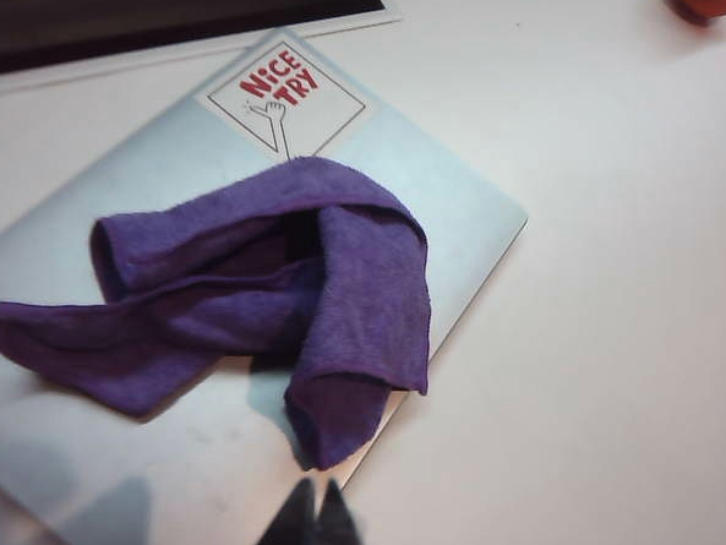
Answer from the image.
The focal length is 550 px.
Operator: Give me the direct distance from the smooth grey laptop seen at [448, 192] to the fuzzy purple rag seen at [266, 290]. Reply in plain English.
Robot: Straight line: 0.159 m.
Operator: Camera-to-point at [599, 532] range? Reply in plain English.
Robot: Its depth is about 0.331 m.
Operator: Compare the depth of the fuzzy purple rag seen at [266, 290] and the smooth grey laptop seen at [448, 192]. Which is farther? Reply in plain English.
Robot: Farther: the smooth grey laptop
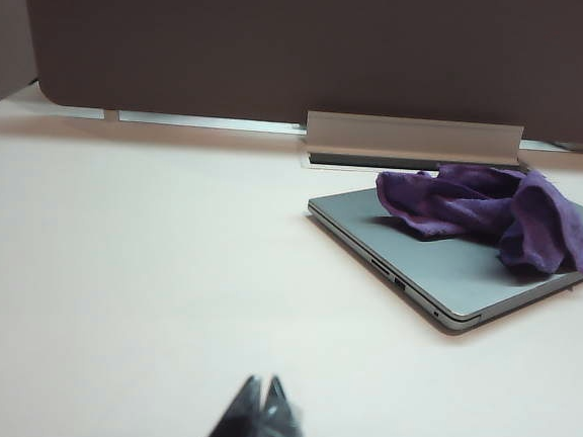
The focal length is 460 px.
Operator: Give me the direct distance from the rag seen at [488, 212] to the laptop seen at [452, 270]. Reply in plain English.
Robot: Straight line: 0.087 m.
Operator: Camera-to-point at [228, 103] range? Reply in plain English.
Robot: Its depth is about 0.753 m.
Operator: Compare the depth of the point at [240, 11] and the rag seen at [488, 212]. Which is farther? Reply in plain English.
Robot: Farther: the point at [240, 11]
